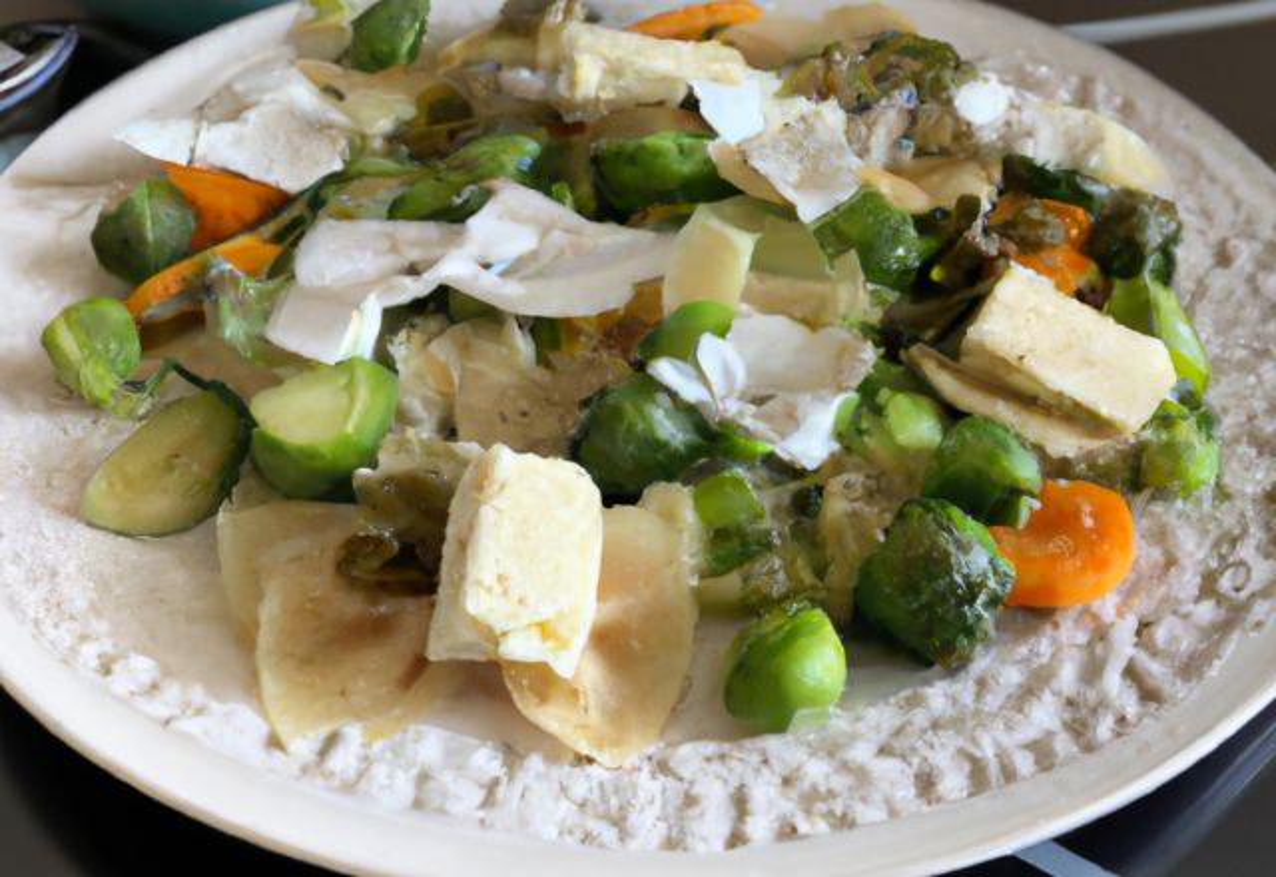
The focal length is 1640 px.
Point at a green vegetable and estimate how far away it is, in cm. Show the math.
Position in the image: (880, 72)
Edge pixels: (784, 82), (969, 64)
Apparent size = √((969 − 784)² + (82 − 64)²) = 186 px
True size ≈ 4.0 cm
Depth = focal length × true size ÷ apparent size = 1640 × 4.0 ÷ 186 = 35.3 cm
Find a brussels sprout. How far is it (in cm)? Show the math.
Position in the image: (936, 583)
Edge pixels: (922, 499), (946, 666)
Apparent size = √((946 − 922)² + (666 − 499)²) = 169 px
True size ≈ 2.8 cm
Depth = focal length × true size ÷ apparent size = 1640 × 2.8 ÷ 169 = 27.2 cm
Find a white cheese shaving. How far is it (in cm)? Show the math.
Position in the image: (459, 260)
Edge pixels: (288, 295), (670, 240)
Apparent size = √((670 − 288)² + (295 − 240)²) = 386 px
True size ≈ 7.4 cm
Depth = focal length × true size ÷ apparent size = 1640 × 7.4 ÷ 386 = 31.4 cm
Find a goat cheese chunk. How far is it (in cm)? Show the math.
Position in the image: (519, 563)
Edge pixels: (503, 660), (537, 457)
Apparent size = √((537 − 503)² + (660 − 457)²) = 206 px
True size ≈ 3.3 cm
Depth = focal length × true size ÷ apparent size = 1640 × 3.3 ÷ 206 = 26.3 cm
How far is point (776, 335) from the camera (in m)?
0.31
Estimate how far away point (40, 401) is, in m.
0.31
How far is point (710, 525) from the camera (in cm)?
29.1
